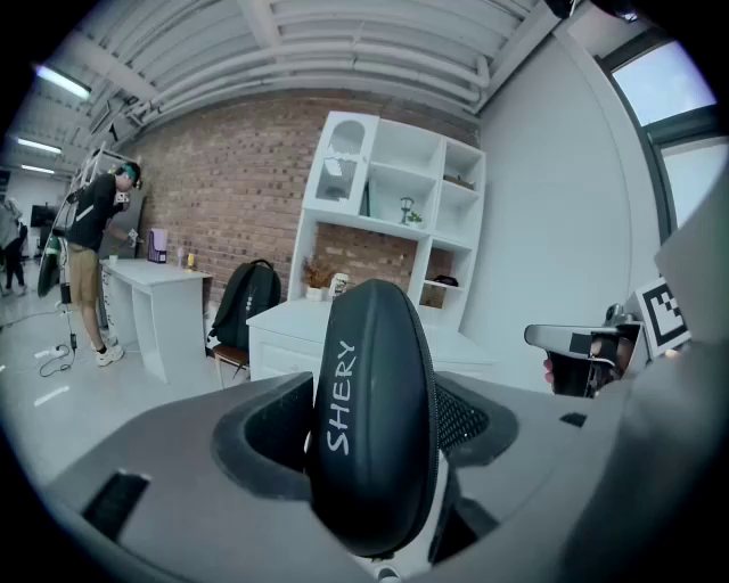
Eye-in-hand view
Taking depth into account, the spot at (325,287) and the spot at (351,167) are 28 inches apart.
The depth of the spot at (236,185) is 41 inches.
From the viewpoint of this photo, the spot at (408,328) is 4 inches away.
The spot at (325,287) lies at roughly 41 inches from the camera.
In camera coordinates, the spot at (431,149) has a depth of 35 inches.
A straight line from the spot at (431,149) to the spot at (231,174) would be 60 inches long.
